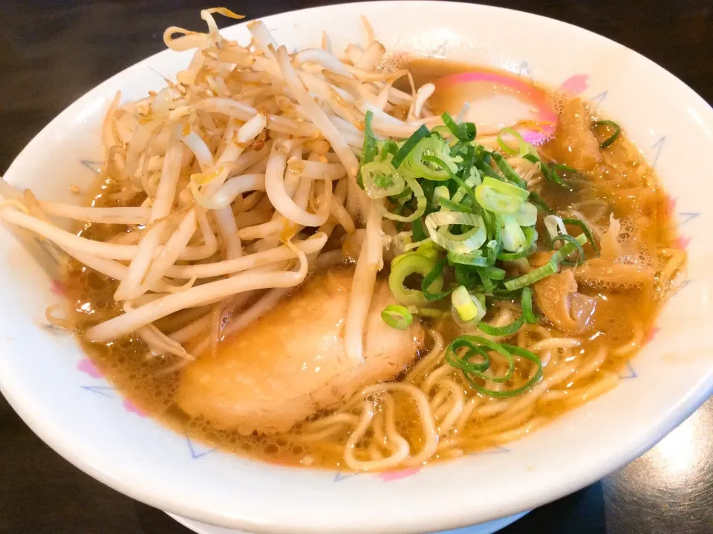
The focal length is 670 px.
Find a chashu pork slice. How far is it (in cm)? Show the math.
Position in the image: (295, 360)
Edge pixels: (181, 409), (417, 322)
Span in the image = sqrt((417 - 181)^2 + (409 - 322)^2) = 252 px
Physical span ≈ 7.3 cm
Distance from the camera = focal length * physical span / span in the image = 670 * 7.3 / 252 = 19.4 cm
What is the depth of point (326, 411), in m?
0.196
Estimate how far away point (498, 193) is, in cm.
19.5
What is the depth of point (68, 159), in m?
0.234
